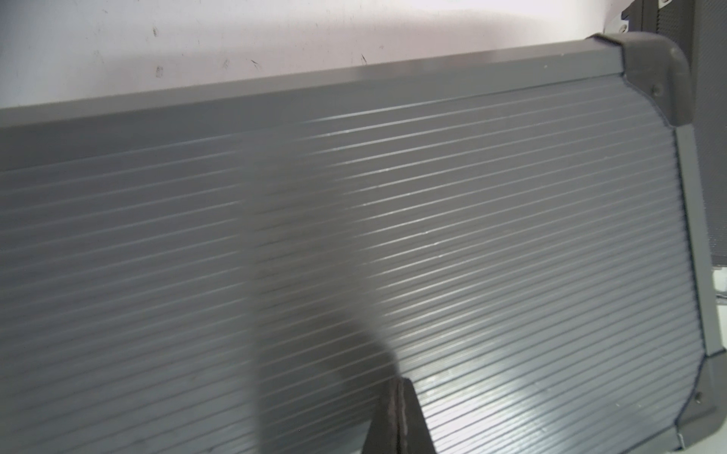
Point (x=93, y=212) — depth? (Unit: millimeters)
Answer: 87
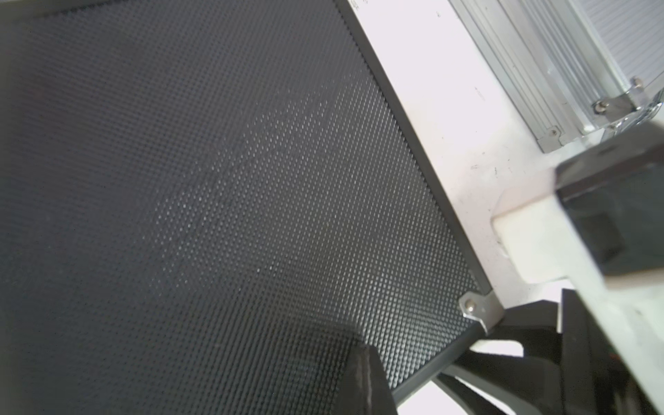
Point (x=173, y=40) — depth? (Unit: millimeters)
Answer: 99
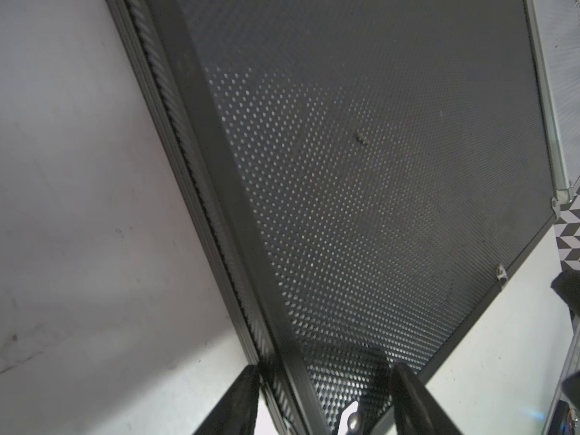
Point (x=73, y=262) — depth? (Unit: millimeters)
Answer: 94
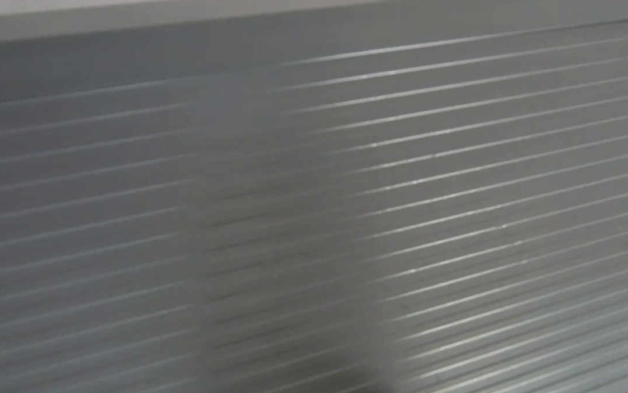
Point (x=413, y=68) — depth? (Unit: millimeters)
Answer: 104
